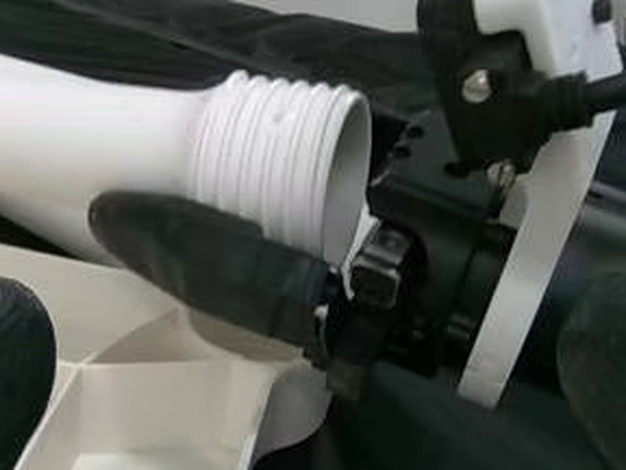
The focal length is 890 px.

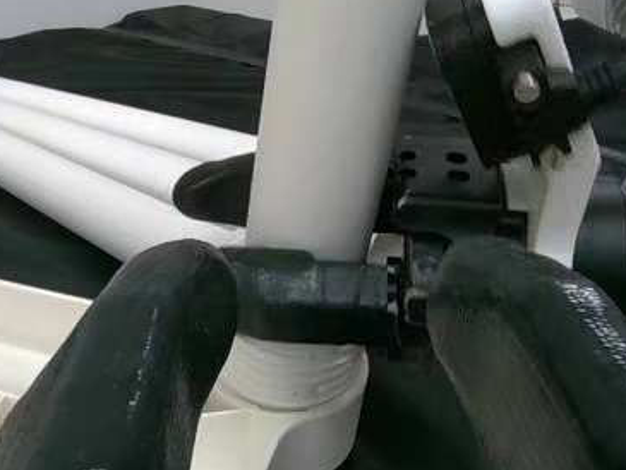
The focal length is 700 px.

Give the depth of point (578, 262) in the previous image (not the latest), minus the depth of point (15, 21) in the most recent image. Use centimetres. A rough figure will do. -40
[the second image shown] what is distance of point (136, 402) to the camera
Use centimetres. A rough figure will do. 6
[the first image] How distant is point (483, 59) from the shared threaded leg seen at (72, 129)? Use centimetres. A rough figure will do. 11
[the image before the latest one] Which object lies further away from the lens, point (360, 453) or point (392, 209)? point (360, 453)
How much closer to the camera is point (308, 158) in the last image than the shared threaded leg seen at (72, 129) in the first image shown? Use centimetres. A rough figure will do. 5
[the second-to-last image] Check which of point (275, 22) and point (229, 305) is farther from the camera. point (275, 22)
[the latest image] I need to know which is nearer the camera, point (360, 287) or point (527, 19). point (527, 19)
